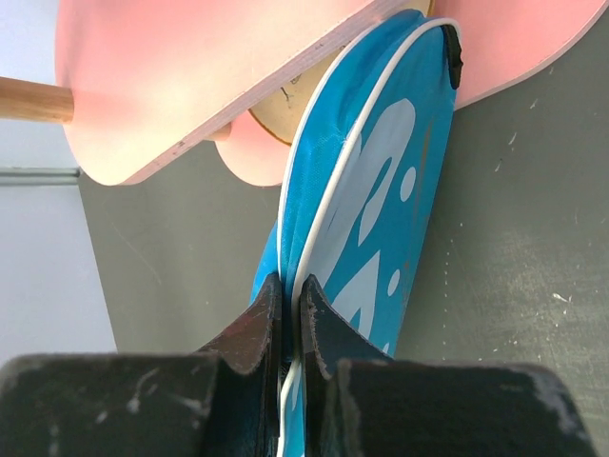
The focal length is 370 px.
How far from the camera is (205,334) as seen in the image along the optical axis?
55.4 centimetres

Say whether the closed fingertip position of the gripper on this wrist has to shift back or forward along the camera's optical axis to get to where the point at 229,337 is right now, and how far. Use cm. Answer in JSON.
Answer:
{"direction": "back", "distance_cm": 6.3}

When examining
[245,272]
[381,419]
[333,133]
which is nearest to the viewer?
[381,419]

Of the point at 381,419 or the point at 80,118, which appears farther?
the point at 80,118

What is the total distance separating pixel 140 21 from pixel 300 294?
211 mm

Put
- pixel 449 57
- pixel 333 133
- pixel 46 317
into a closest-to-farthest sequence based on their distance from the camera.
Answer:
pixel 333 133, pixel 449 57, pixel 46 317

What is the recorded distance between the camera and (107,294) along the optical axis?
2.475 feet

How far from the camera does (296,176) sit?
13.0cm

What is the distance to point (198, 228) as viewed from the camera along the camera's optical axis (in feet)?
1.762

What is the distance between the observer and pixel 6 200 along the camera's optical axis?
73.3 cm

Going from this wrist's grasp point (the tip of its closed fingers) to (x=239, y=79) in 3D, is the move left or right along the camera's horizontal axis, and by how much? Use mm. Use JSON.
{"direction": "left", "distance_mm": 28}

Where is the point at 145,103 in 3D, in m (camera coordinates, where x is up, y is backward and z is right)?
(0.082, -0.235, -0.101)

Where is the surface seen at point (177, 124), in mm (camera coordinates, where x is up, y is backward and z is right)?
(63, -217, -74)

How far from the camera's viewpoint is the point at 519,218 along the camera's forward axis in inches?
11.10

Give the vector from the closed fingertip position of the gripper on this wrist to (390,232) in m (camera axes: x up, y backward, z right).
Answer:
(0.020, -0.058, 0.051)

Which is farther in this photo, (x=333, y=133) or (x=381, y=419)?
(x=333, y=133)

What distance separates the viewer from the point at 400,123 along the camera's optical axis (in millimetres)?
167

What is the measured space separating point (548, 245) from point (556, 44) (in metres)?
0.136

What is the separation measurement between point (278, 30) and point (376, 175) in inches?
3.05

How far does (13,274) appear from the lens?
70.9 centimetres

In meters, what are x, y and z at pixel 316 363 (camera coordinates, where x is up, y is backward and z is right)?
(-0.025, -0.070, 0.002)

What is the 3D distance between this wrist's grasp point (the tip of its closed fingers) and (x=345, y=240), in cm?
2.8

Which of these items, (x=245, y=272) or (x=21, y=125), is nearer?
(x=245, y=272)

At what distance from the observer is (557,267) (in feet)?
0.885

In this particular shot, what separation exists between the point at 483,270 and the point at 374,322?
0.435ft

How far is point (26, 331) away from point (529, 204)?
0.841m

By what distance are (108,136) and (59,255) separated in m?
0.634
